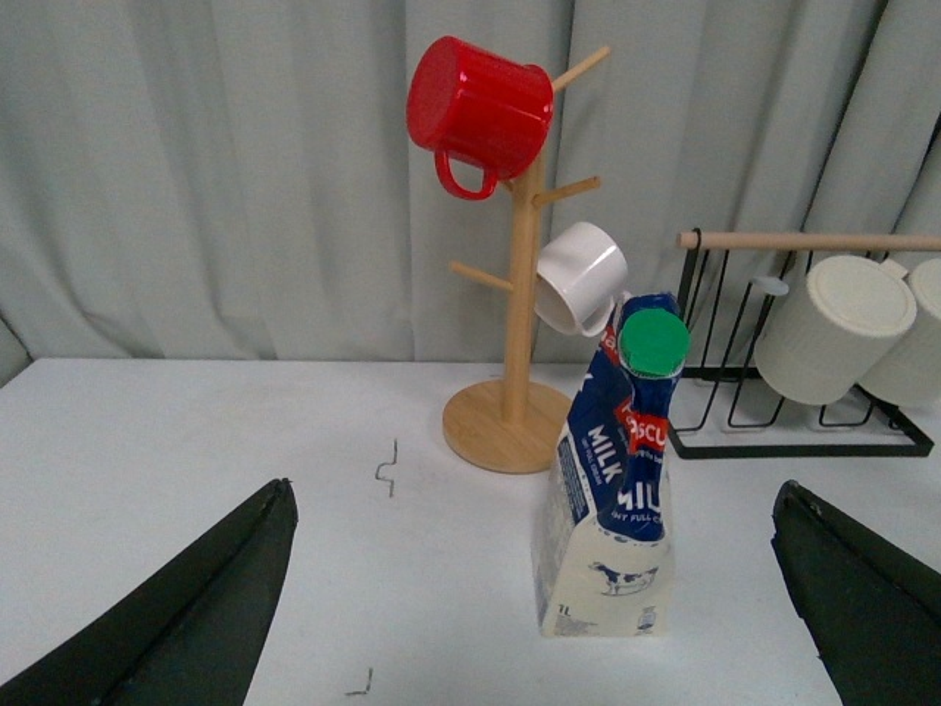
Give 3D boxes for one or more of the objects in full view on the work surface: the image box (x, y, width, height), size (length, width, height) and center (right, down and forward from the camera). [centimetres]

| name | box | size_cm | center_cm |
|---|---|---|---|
| milk carton | [532, 294, 156, 343] | [9.9, 6.3, 20.9] | [6.9, 7.4, 32.3] |

